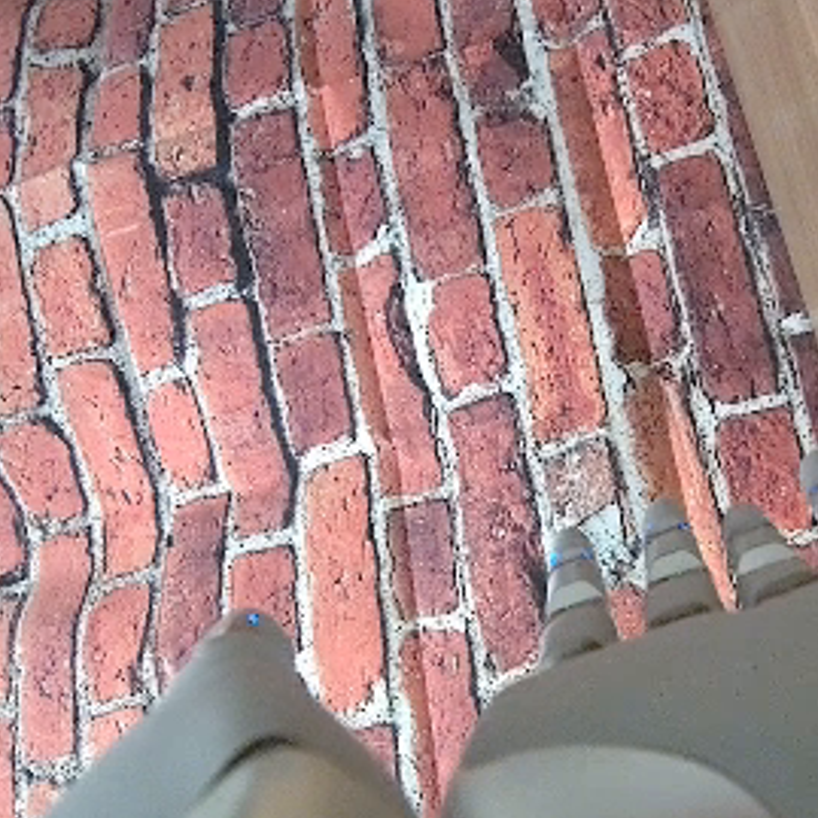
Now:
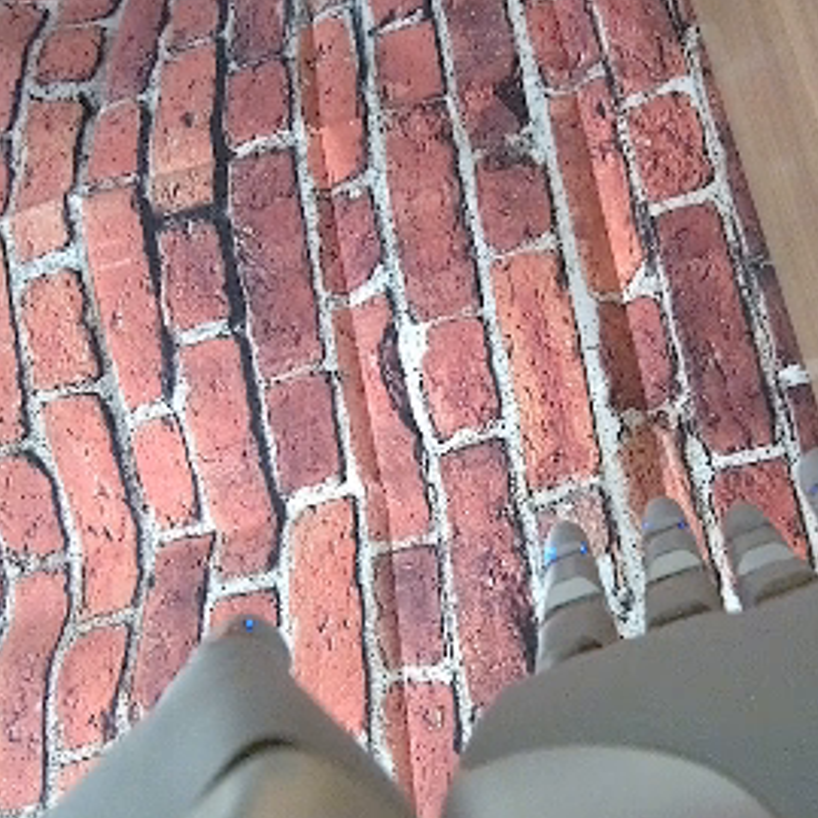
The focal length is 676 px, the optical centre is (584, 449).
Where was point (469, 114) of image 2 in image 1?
[469, 69]
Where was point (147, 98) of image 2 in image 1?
[147, 63]
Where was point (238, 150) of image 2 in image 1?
[240, 112]
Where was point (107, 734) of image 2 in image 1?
[134, 687]
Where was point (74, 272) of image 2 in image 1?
[82, 239]
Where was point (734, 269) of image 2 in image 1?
[736, 219]
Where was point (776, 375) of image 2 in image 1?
[779, 324]
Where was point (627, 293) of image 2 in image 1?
[630, 247]
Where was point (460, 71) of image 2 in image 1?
[459, 26]
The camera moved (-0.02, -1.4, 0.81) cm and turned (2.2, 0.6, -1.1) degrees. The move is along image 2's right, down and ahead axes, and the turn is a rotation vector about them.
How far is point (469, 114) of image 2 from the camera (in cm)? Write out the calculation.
Match in image 1: (469, 69)
Lens distortion: small, but non-square pixels can throw off triangulation
Estimated depth ≈ 58.8 cm
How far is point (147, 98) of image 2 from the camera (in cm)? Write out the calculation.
Match in image 1: (147, 63)
Lens distortion: small, but non-square pixels can throw off triangulation
Estimated depth ≈ 63.4 cm
